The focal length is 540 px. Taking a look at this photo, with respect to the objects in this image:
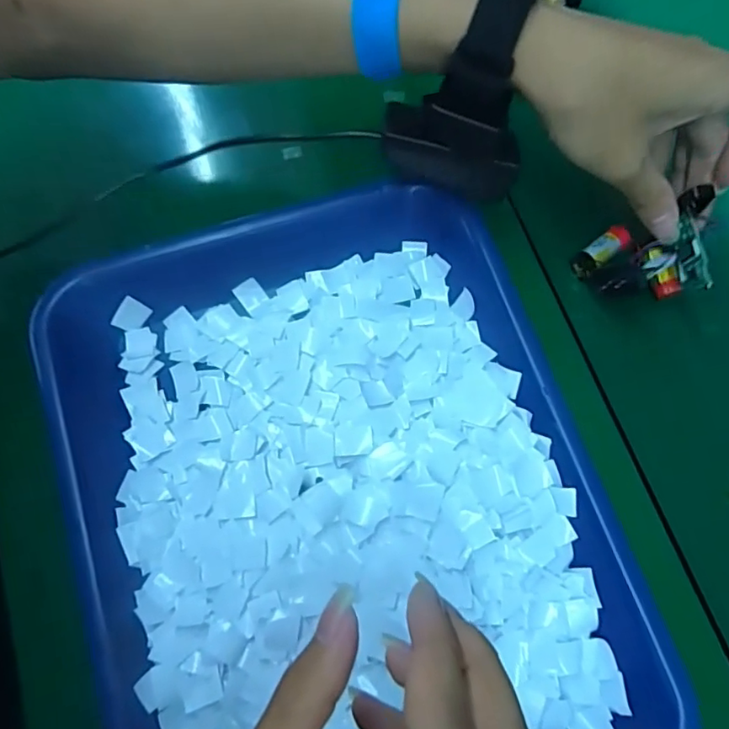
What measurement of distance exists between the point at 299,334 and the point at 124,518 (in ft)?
0.435

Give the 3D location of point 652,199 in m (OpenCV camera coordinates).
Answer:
(0.150, -0.085, 0.281)

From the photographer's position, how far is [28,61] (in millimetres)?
289

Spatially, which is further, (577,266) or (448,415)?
(577,266)

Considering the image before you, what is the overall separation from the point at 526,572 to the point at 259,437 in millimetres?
155

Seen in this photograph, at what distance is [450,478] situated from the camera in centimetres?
27.0

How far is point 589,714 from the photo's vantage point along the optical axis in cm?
24.2

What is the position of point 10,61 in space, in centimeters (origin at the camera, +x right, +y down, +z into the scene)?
(-16.4, -13.9, 28.3)

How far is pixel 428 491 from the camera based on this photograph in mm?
266

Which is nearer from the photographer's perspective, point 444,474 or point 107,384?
point 444,474

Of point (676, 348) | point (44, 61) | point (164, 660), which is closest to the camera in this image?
point (164, 660)

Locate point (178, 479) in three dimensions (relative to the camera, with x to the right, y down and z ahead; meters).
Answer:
(-0.097, 0.062, 0.291)

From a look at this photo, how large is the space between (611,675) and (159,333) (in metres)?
0.307

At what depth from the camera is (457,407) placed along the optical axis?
0.290 meters

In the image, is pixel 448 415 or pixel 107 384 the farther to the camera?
pixel 107 384

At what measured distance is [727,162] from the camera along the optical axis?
27.9 centimetres

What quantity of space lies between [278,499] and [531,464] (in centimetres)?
13.1

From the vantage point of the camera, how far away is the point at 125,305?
12.79 inches

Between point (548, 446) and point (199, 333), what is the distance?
0.207 meters

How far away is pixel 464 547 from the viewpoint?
254mm

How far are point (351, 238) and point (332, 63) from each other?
8.8cm

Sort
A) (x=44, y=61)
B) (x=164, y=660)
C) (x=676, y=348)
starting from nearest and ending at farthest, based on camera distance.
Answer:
(x=164, y=660), (x=44, y=61), (x=676, y=348)

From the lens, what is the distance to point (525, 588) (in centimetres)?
25.6
